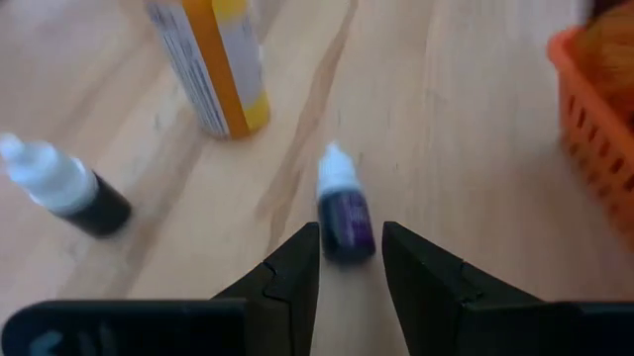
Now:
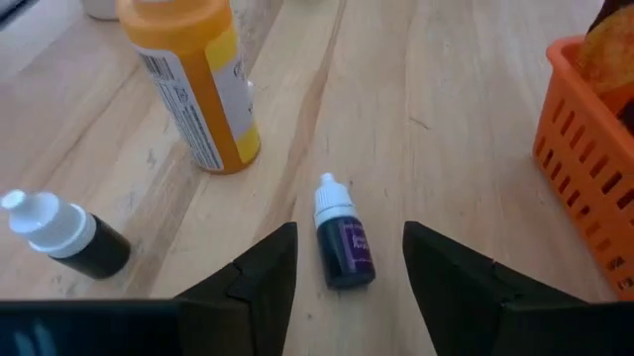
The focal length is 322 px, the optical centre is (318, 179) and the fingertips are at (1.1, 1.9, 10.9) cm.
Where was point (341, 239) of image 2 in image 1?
[342, 214]
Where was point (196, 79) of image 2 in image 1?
[202, 33]
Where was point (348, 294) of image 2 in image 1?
[349, 268]
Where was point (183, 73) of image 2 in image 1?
[188, 24]
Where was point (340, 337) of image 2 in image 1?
[338, 312]
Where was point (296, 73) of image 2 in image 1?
[311, 44]
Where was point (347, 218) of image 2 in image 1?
[350, 192]
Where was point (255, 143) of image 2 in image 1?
[263, 111]
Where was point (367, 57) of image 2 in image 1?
[386, 31]
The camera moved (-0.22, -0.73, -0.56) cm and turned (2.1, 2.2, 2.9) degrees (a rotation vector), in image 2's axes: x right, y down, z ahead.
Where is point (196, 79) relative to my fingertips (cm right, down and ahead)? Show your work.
In image 1: (202, 33)
Lens distortion: small
With the camera's turn undone = (202, 33) rotated by (-2.1, -2.2, -2.9) degrees = (183, 51)
Shift in y = 51 - 79 = -28 px
Pixels from centre = 51 - 179 = -128 px
Depth = (focal length * move down - pixels from centre * move ahead) / shift = (322 * (-0.73) - (-128) * (-0.56)) / (-28) = (-235.06 - 71.68) / (-28) = -306.74 / (-28) = 11.0 cm
Right of the camera = (x - centre x) * depth / focal length = (196 - 318) * 11.0 / 322 = -4.2 cm
Down from the camera = (y - centre y) * depth / focal length = (79 - 179) * 11.0 / 322 = -3.4 cm
From the fingertips = (right, down, depth) - fingertips = (-4.2, -3.4, 11.0) - (1.1, 1.9, 10.9) = (-5.3, -5.3, 0.1) cm
If I closed now, would that point be between the fingertips? no
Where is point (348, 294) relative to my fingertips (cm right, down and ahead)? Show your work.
In image 1: (349, 268)
Lens distortion: small
With the camera's turn undone = (349, 268) rotated by (-2.1, -2.2, -2.9) degrees = (342, 279)
Shift in y = 279 - 294 = -15 px
Pixels from centre = 279 - 179 = 100 px
Depth = (focal length * move down - pixels from centre * move ahead) / shift = (322 * (-0.73) - 100 * (-0.56)) / (-15) = (-235.06 - (-56)) / (-15) = -179.06 / (-15) = 11.9 cm
Right of the camera = (x - centre x) * depth / focal length = (348 - 318) * 11.9 / 322 = 1.1 cm
Down from the camera = (y - centre y) * depth / focal length = (294 - 179) * 11.9 / 322 = 4.2 cm
From the fingertips = (right, down, depth) - fingertips = (1.1, 4.2, 11.9) - (1.1, 1.9, 10.9) = (0.0, 2.3, 1.0) cm
If I closed now, would that point be between the fingertips? no
